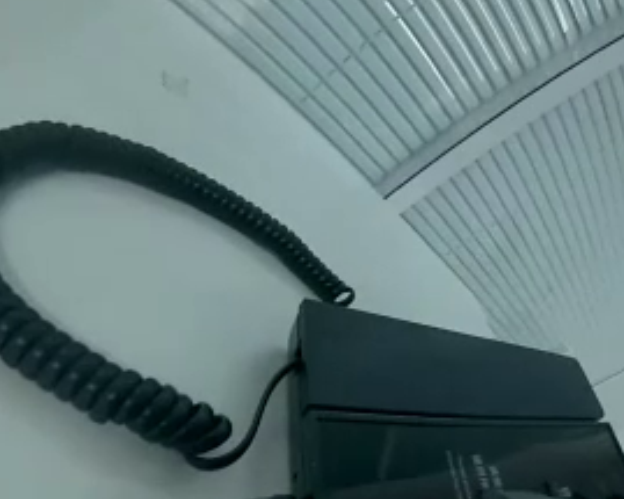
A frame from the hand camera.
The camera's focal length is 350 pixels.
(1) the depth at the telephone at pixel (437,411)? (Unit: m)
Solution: 0.099
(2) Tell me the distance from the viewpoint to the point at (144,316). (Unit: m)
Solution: 0.112
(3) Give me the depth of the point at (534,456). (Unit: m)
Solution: 0.091
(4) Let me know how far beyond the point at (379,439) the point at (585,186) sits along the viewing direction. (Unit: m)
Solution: 0.384
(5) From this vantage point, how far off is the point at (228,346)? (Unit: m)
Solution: 0.129
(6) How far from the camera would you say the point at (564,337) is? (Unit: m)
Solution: 0.733
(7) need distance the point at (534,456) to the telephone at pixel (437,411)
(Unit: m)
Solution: 0.042
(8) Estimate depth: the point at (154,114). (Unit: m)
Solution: 0.190
